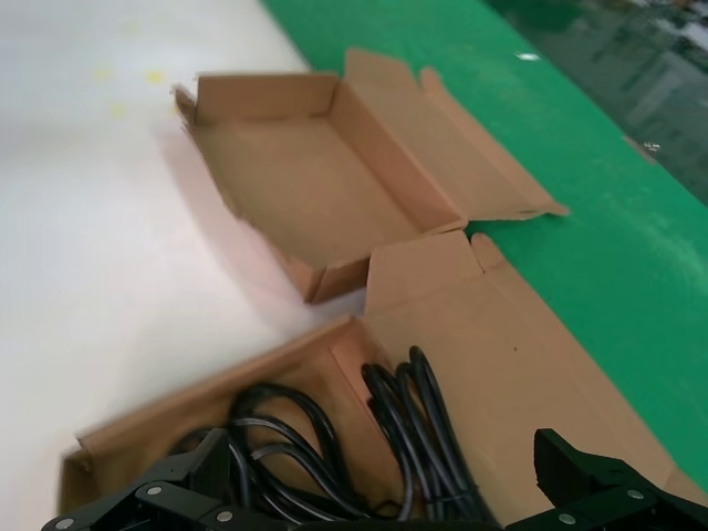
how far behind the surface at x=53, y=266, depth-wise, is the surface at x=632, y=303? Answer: Roughly 18.9 centimetres.
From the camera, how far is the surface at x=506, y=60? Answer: Roughly 86.4 centimetres.
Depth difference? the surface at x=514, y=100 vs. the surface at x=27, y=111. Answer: Roughly 36.4 centimetres.
